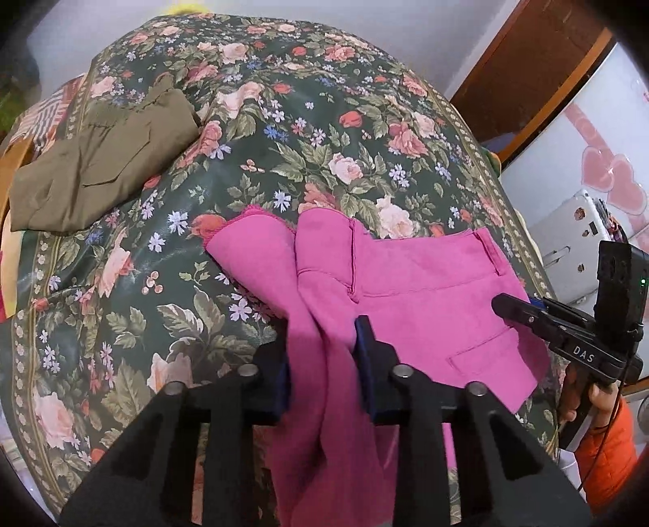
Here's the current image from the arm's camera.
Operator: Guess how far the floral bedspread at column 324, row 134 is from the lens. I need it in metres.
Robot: 0.232
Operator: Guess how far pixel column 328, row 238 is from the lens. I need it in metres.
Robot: 0.140
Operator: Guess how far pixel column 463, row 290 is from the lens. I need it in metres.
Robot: 0.171
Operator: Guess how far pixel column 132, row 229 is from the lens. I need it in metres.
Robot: 0.147
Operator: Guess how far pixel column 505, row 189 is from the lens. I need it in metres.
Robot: 1.095
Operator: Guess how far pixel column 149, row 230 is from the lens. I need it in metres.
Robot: 0.129
